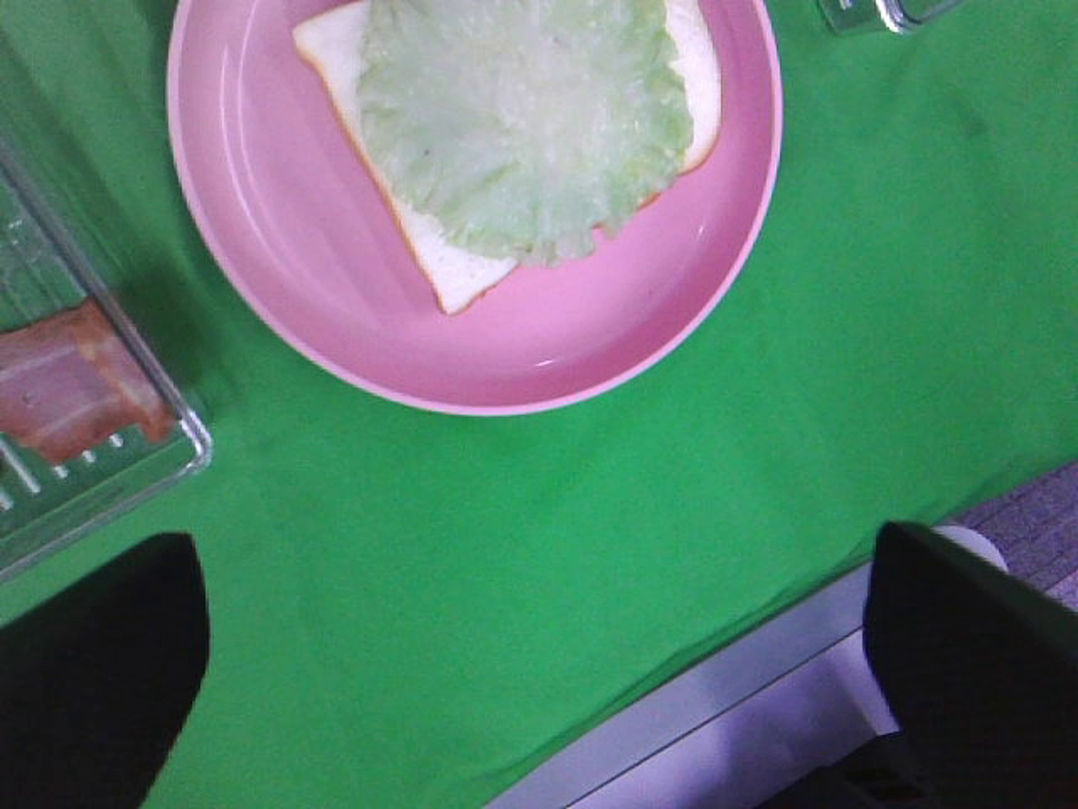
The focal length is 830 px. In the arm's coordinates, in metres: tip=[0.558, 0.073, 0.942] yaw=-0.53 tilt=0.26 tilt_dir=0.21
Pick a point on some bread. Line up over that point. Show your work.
Bread: pixel (455, 270)
Spot straight below the gripper: (423, 350)
Gap right in the picture ≈ 0.010 m
Gap up in the picture ≈ 0.032 m
Picture right, in the arm's axes = (cos(yaw), sin(yaw)) = (cos(-0.53), sin(-0.53)) = (0.863, -0.506)
Picture up, in the arm's axes = (-sin(yaw), cos(yaw)) = (0.506, 0.863)
Move = gap right × picture right + gap up × picture up = 0.010 × (0.863, -0.506) + 0.032 × (0.506, 0.863) = (0.025, 0.023) m
Target = tip + move = (0.558, 0.073) + (0.025, 0.023) = (0.583, 0.096) m
Length of the move = √(0.025² + 0.023²) = 0.034 m
Lined up already (within 0.02 m)? 0.034 ≥ 0.02, so no
